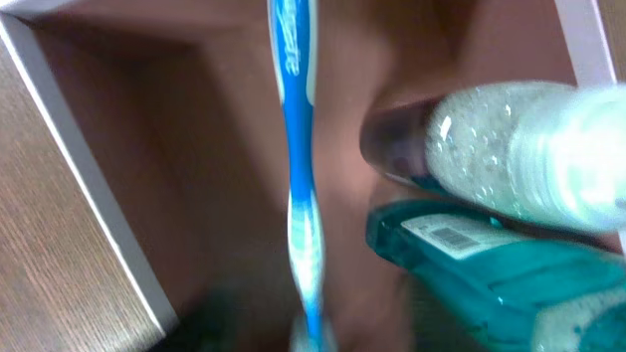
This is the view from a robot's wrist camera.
Prompt: Please tell me the depth of point <478, 143> as seen from the camera. Answer in cm. Format: JSON
Response: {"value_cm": 10.5}

Prompt: Between point <528, 189> and point <41, 177>, which is further from where the shot was taken? Format: JSON
Response: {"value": "point <41, 177>"}

Prompt: Quick one: point <233, 272> nearer the lens than point <597, 60>? Format: JSON
Response: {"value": false}

Prompt: Find the difference in distance from the camera, point <256, 218> versus point <17, 39>. Answer in cm. Format: JSON
Response: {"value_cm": 10.3}

